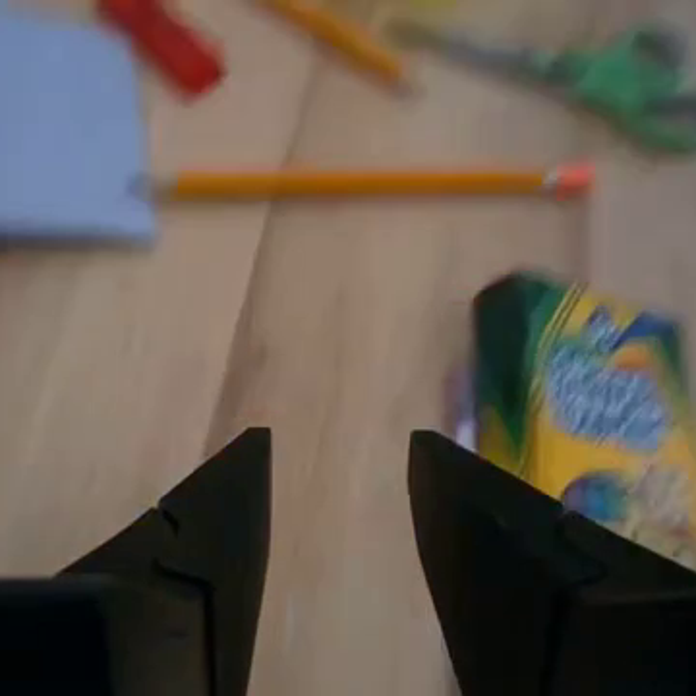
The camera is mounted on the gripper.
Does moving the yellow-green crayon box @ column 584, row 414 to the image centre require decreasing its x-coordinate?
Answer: yes
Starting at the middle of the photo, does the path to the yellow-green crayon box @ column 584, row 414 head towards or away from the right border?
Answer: towards
